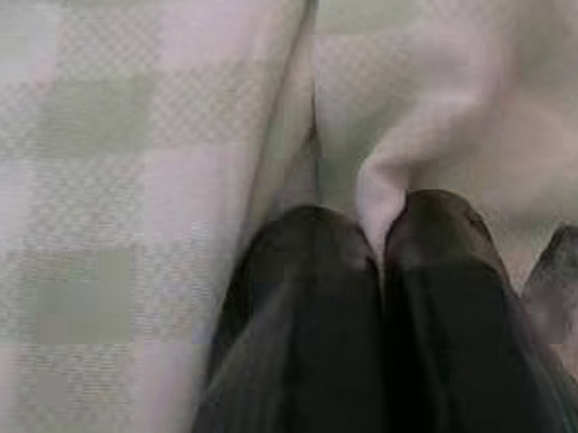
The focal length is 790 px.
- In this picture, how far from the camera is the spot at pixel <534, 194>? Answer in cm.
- Approx. 10.6 cm
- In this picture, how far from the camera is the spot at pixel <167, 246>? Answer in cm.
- Approx. 8.4 cm
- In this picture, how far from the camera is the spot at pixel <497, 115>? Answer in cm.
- Approx. 9.9 cm
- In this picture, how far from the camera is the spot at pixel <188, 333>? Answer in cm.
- Approx. 8.2 cm
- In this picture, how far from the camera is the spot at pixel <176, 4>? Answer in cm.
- Approx. 9.4 cm
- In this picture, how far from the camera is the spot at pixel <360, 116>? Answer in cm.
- Approx. 9.1 cm
